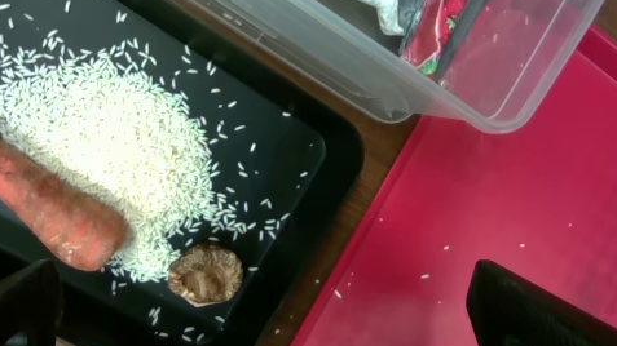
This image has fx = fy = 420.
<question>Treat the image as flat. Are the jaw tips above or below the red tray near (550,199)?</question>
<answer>Below.</answer>
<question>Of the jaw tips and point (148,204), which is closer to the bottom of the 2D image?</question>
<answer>The jaw tips.</answer>
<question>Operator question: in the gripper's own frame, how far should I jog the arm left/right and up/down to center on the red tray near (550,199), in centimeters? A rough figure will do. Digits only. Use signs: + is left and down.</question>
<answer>(-22, 12)</answer>
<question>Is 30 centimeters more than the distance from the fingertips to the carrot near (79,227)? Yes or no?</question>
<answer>Yes.</answer>
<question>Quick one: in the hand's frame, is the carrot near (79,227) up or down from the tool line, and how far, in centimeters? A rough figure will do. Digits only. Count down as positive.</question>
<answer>7</answer>
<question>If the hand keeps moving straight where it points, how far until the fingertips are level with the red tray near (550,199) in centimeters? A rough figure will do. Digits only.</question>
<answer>20</answer>
